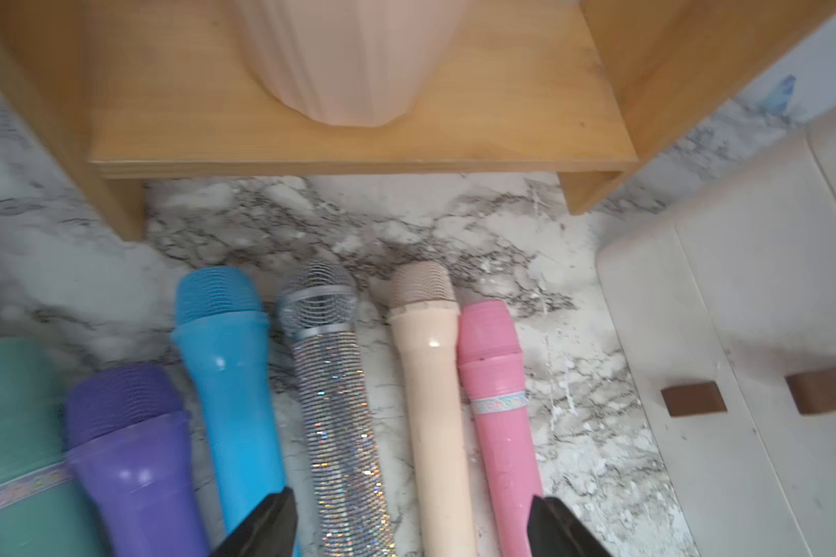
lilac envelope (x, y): not visible
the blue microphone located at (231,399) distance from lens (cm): 18.6
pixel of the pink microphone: (498,416)
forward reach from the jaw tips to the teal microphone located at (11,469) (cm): 4.2
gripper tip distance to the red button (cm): no red button in view
